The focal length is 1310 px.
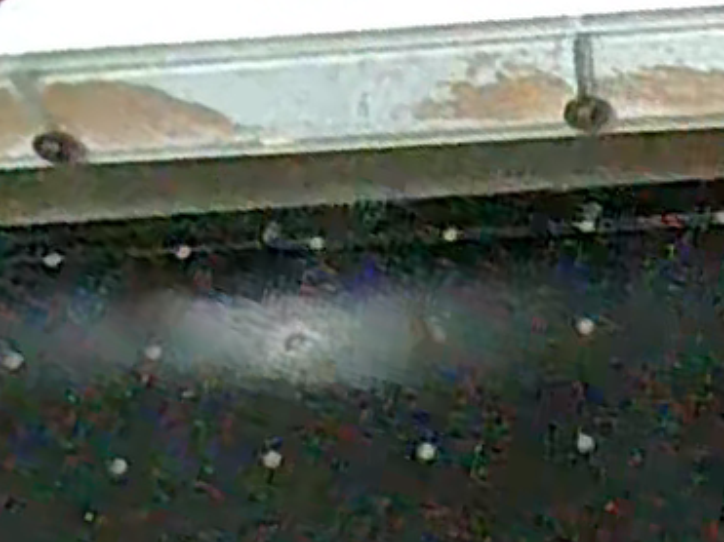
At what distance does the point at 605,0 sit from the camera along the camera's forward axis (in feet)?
2.216

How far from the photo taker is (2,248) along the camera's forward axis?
31.87 inches

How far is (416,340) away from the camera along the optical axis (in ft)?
2.434

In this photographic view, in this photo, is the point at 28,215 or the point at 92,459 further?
the point at 28,215

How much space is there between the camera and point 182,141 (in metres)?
0.755

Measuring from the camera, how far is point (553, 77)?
2.236 ft

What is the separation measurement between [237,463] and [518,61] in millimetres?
249

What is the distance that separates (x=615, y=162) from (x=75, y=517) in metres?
0.343

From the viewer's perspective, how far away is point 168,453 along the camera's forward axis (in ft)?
2.214

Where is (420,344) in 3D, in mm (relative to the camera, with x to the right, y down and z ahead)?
(34, 41, 738)

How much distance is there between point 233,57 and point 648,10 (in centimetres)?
22.0

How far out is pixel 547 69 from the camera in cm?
67.7

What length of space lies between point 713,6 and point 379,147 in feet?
0.642

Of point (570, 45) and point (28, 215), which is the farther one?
point (28, 215)

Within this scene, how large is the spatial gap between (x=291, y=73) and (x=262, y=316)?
0.146 m

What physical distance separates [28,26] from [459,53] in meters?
0.236

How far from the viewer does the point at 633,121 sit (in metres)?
0.691

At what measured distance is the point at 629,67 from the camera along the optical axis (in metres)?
0.672

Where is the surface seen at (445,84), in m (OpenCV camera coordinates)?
(0.045, -0.098, 0.692)

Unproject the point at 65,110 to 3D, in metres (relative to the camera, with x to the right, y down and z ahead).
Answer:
(-0.158, -0.088, 0.753)
